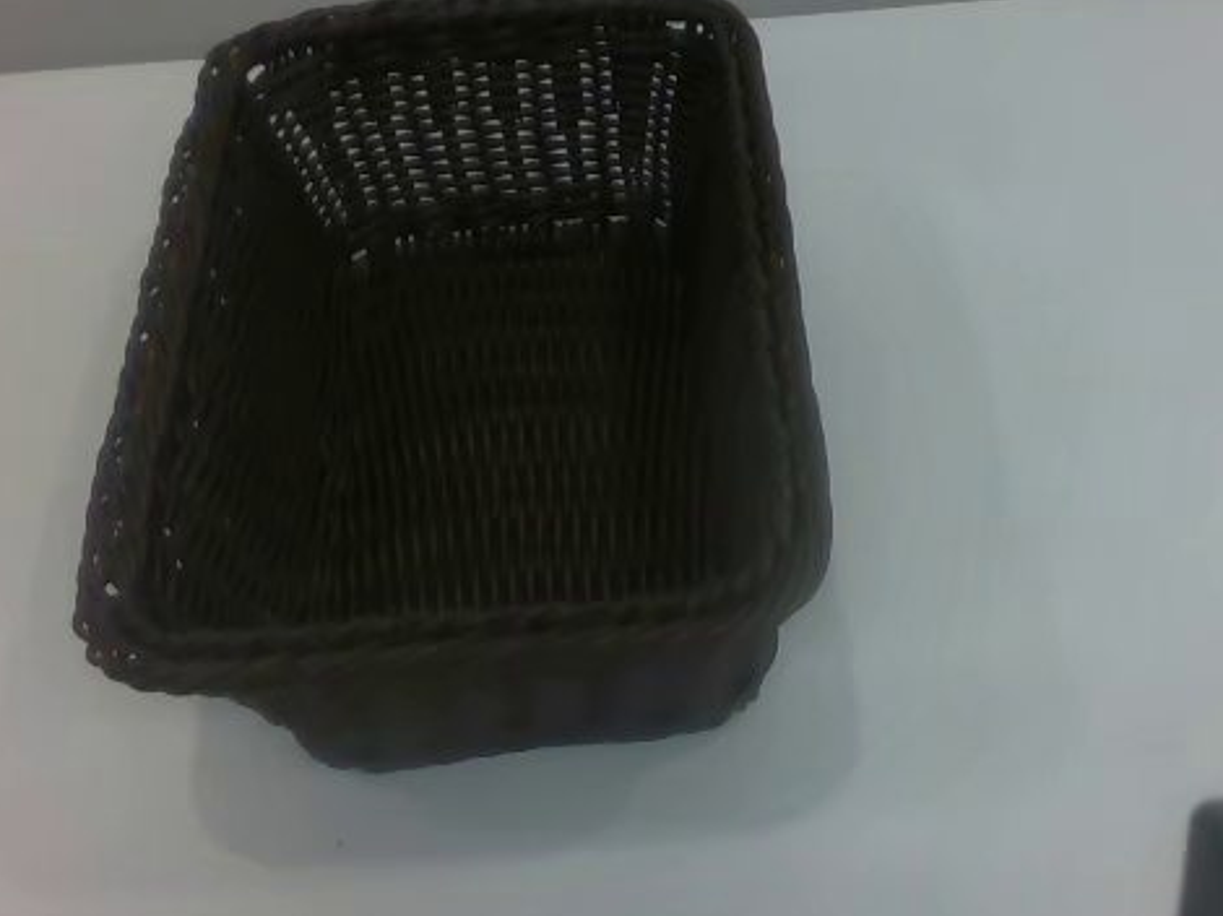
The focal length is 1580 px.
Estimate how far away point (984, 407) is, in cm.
57.9
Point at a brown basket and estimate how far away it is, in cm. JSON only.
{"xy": [459, 482], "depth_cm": 53.7}
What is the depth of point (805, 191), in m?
0.666
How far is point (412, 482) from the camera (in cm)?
53.8
